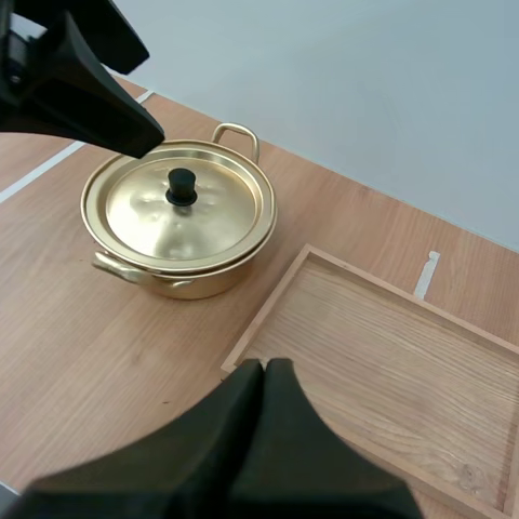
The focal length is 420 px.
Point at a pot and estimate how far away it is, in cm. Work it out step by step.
Position in the image: (182, 270)
Opposite edges: (99, 245), (274, 193)
Size in the image = √((274 − 99)² + (245 − 193)²) = 183 px
Real size ≈ 16.0 cm
Distance = focal length × real size ÷ size in the image = 420 × 16.0 ÷ 183 = 36.7 cm
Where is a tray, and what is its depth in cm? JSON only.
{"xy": [394, 368], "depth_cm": 38.6}
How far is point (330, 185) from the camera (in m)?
0.531
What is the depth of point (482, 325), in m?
0.437
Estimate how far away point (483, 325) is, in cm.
43.7
